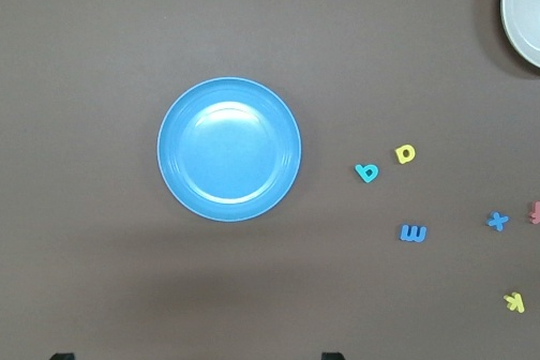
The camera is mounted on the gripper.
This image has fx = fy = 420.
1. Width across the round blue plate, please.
19.6 cm.
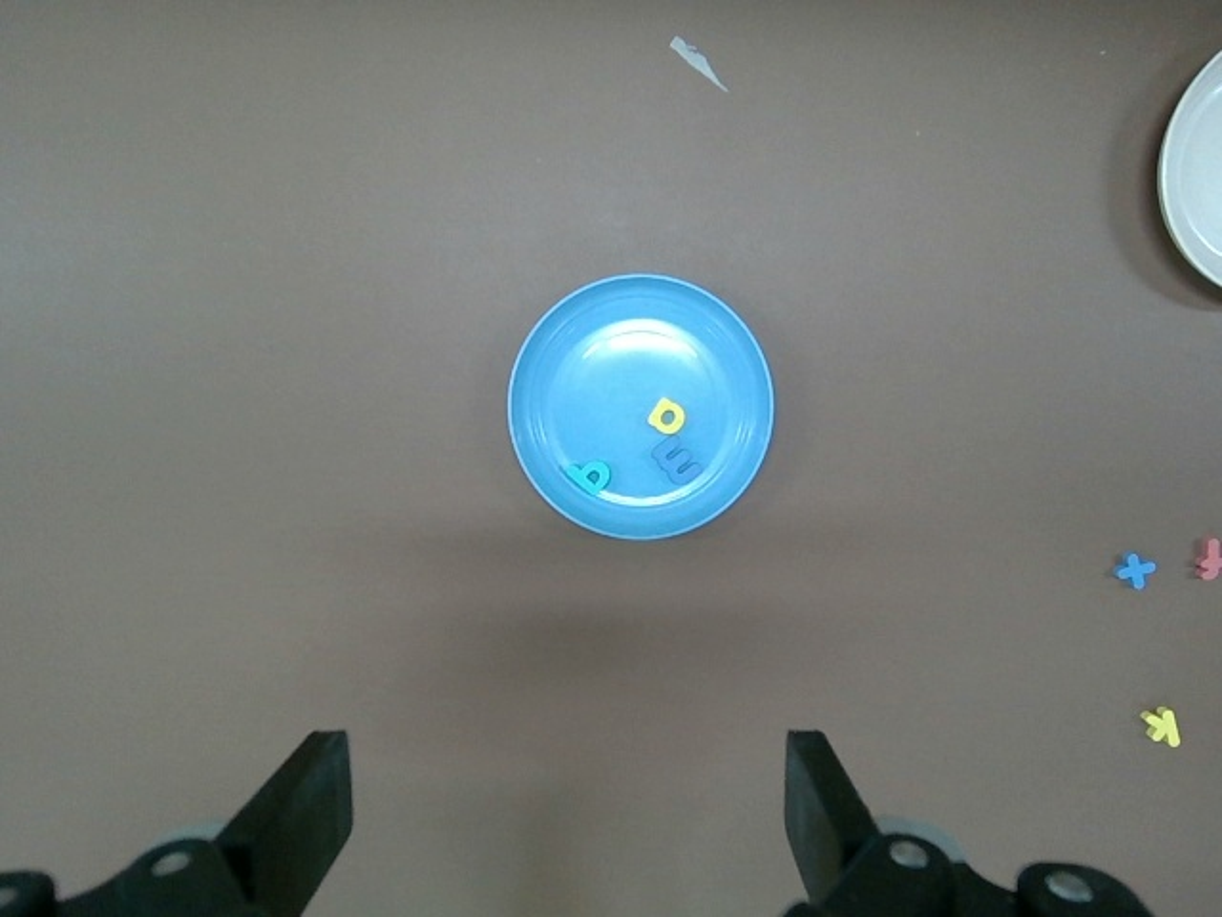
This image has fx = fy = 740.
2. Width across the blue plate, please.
19.6 cm.
